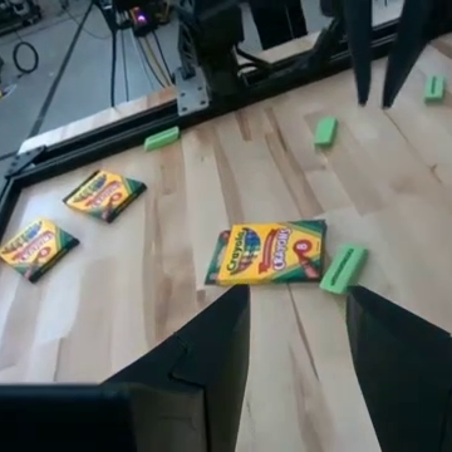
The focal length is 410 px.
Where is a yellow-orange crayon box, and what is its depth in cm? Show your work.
Pixel: (40, 244)
Endpoints: (14, 267), (58, 228)
Apparent size = √((58 − 14)² + (267 − 228)²) = 59 px
True size ≈ 6.8 cm
Depth = focal length × true size ÷ apparent size = 410 × 6.8 ÷ 59 = 47.3 cm
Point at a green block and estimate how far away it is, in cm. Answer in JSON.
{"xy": [339, 278], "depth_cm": 34.8}
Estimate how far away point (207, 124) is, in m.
0.616
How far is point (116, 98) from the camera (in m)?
2.998
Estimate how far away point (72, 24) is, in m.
4.974
